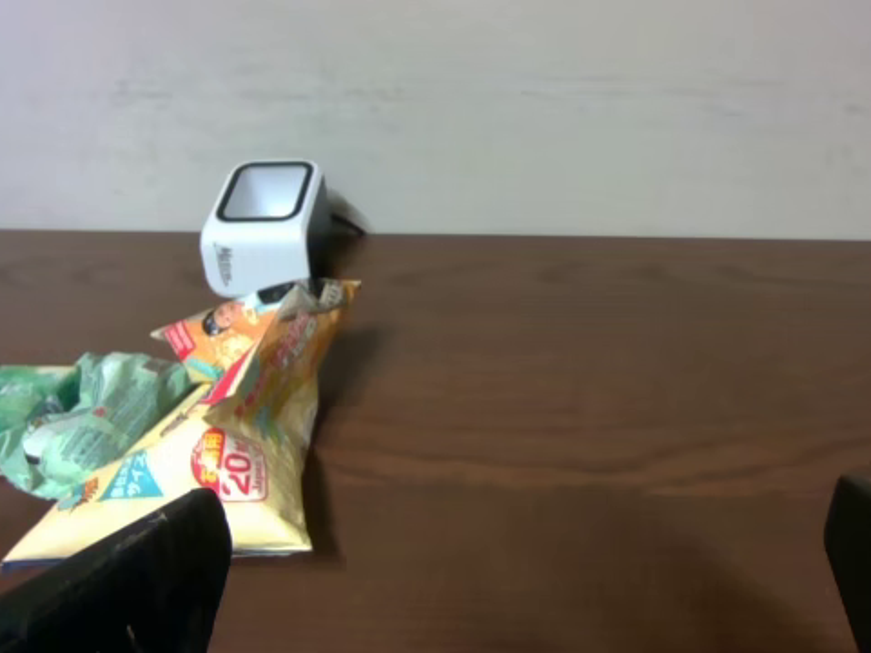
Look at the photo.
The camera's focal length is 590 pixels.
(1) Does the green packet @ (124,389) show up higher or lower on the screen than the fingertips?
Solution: Higher.
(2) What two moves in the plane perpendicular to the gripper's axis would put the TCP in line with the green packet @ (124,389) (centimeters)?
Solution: Left: 23 centimeters, down: 10 centimeters.
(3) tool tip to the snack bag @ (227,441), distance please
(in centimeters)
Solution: 21 centimeters.
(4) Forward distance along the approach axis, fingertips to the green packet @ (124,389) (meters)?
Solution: 0.22 meters.
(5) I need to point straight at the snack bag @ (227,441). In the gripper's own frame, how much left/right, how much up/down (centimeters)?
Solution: Left: 13 centimeters, down: 9 centimeters.
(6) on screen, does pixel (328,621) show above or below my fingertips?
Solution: Below.
